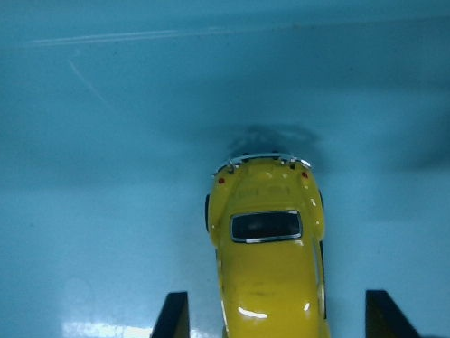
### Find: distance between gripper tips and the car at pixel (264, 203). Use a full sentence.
The car at pixel (264, 203) lies roughly 4.2 cm from the fingertips.

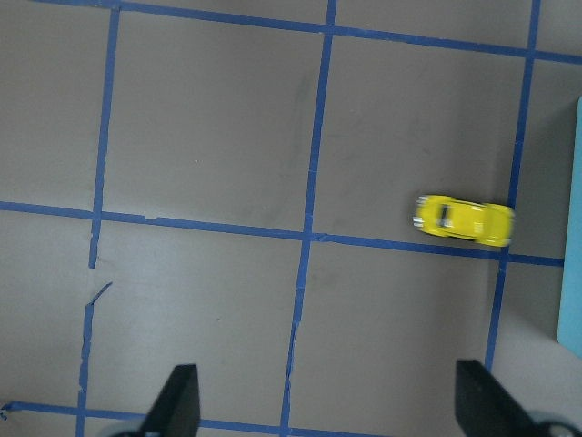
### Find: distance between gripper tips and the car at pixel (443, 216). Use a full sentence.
The car at pixel (443, 216) lies roughly 36.8 cm from the fingertips.

